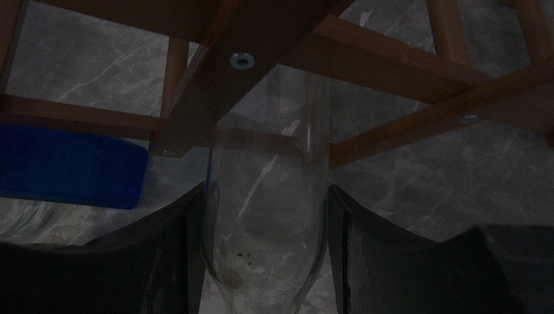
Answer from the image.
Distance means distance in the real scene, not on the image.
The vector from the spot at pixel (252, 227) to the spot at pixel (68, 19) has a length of 17 in.
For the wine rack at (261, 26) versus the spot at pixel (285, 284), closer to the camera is the wine rack at (261, 26).
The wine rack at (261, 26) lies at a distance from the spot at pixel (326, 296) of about 7 in.
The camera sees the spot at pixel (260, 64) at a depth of 3 in.
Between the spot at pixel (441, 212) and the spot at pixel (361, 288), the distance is 6 in.
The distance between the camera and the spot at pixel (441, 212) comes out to 8 in.
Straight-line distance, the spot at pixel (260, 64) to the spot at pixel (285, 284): 3 in.
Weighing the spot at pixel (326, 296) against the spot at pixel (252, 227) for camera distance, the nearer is the spot at pixel (252, 227).
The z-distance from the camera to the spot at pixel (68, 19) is 15 in.
